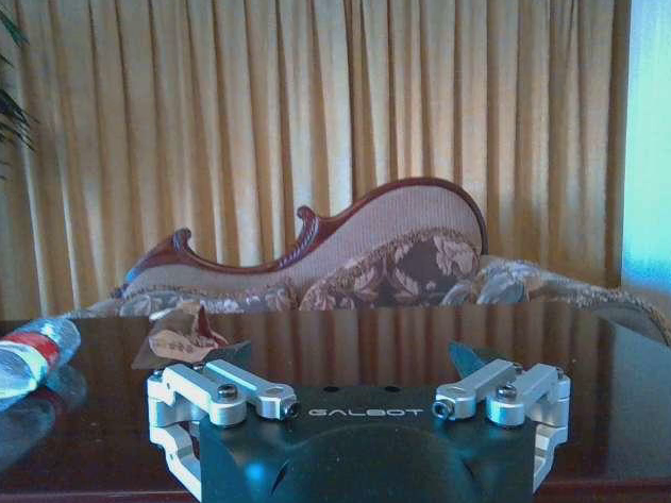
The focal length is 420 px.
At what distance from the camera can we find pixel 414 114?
7.830 feet

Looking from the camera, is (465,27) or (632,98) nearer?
(632,98)

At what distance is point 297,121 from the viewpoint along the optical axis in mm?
2351

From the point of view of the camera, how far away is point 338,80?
230.1cm

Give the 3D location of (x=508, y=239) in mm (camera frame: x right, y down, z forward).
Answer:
(1025, -70, 2461)

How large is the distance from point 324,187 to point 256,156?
0.43 m

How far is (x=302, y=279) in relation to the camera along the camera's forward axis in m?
1.81

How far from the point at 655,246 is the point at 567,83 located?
1103 mm

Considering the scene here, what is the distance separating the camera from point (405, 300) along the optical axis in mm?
1595

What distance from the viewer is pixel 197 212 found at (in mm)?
2406

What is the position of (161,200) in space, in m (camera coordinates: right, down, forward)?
(-1.016, -0.298, 2.406)

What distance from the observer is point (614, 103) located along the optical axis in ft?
7.69

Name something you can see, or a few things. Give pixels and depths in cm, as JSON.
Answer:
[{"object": "bottle", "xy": [33, 348], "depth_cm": 42.1}]

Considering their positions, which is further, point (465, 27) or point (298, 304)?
point (465, 27)

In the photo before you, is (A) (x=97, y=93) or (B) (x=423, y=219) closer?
(B) (x=423, y=219)

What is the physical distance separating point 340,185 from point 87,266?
1.58 metres

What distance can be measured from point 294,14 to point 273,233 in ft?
4.01

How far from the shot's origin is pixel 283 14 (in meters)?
2.29
